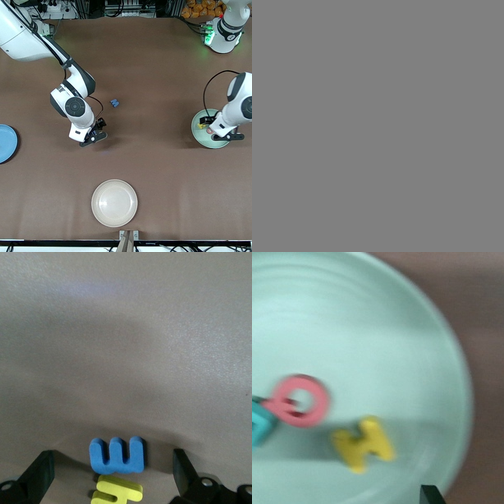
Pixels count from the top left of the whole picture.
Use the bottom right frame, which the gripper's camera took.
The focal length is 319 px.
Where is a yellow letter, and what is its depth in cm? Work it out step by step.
Location: (363, 444)
Edge pixels: (340, 456), (385, 435)
Apparent size = √((385 - 340)² + (456 - 435)²) = 50 px
True size ≈ 3.1 cm
Distance = focal length · true size / apparent size = 319 · 3.1 / 50 = 19.8 cm
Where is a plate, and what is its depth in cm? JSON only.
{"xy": [286, 303], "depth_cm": 17.7}
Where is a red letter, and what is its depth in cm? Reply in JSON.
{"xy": [299, 402], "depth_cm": 19.6}
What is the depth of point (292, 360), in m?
0.188
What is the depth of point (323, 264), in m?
0.161
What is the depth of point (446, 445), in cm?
18.5
